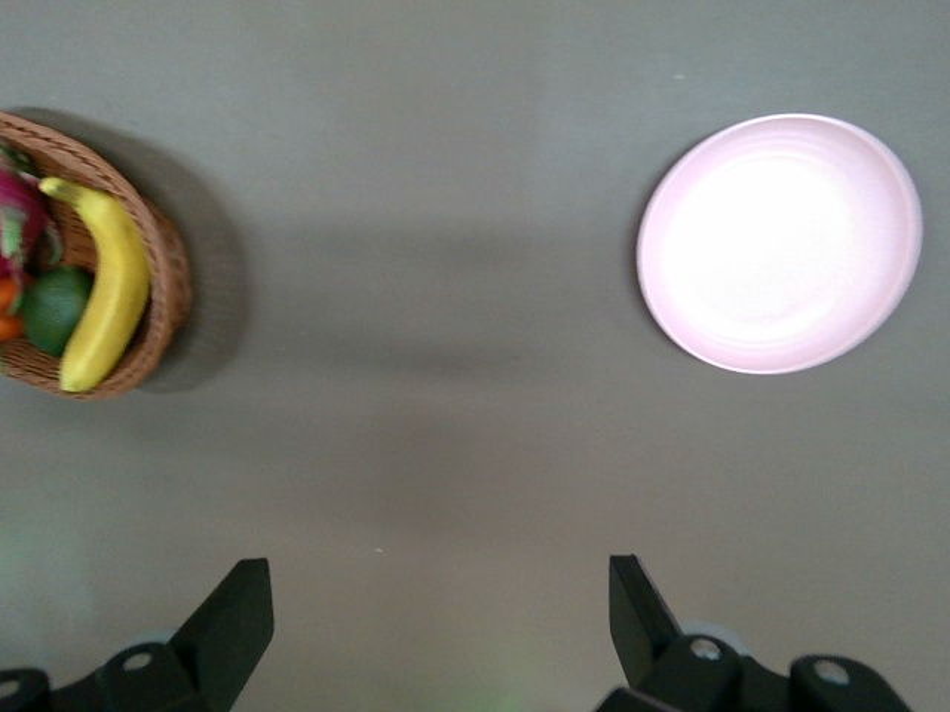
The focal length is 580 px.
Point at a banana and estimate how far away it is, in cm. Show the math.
Location: (116, 303)
Edges: (90, 188), (109, 373)
Size in pixels = √((109 − 90)² + (373 − 188)²) = 186 px
Real size ≈ 16.7 cm
Depth = focal length × real size ÷ size in pixels = 580 × 16.7 ÷ 186 = 52.1 cm
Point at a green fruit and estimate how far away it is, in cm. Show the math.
Location: (54, 300)
Edges: (33, 343), (72, 266)
Size in pixels = √((72 − 33)² + (343 − 266)²) = 86 px
Real size ≈ 8.0 cm
Depth = focal length × real size ÷ size in pixels = 580 × 8.0 ÷ 86 = 54.0 cm
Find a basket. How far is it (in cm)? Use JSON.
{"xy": [61, 156], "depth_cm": 48.7}
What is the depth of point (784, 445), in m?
0.503
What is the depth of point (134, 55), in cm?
51.0
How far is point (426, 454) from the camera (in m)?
0.573
